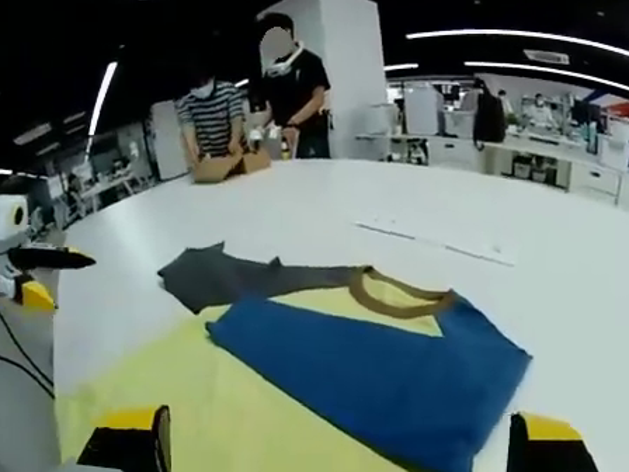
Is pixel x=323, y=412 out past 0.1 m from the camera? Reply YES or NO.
YES
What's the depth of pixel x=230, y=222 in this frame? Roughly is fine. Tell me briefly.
Pixel x=230, y=222 lies at roughly 68 cm from the camera.
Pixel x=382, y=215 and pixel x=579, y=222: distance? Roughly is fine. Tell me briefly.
In the real scene, pixel x=382, y=215 and pixel x=579, y=222 are separated by 46 cm, point to point.
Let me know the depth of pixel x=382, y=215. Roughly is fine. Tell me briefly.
The z-distance from the camera to pixel x=382, y=215 is 59 cm.
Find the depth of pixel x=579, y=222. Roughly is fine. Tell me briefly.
Pixel x=579, y=222 appears at a camera distance of 46 cm.
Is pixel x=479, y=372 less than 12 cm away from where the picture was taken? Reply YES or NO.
NO
